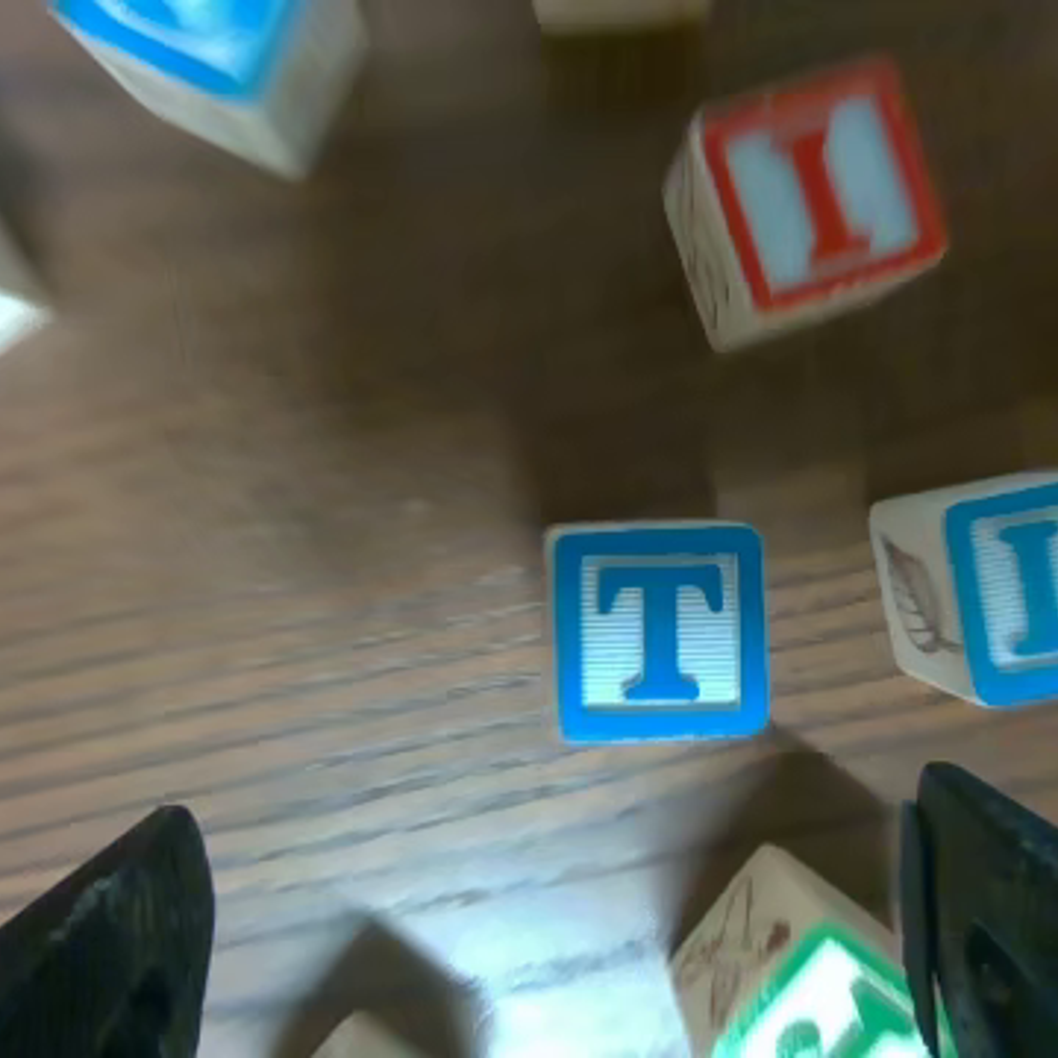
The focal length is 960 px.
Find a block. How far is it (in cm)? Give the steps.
Location: (797, 186)
Edge pixels: (678, 240), (925, 164)
Apparent span = sqrt((925 - 678)^2 + (240 - 164)^2) = 258 px
True span: about 3.7 cm
Depth = focal length * true span / apparent span = 960 * 3.7 / 258 = 13.8 cm
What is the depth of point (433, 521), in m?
0.165
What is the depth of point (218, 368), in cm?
16.4
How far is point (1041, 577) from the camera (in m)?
0.135
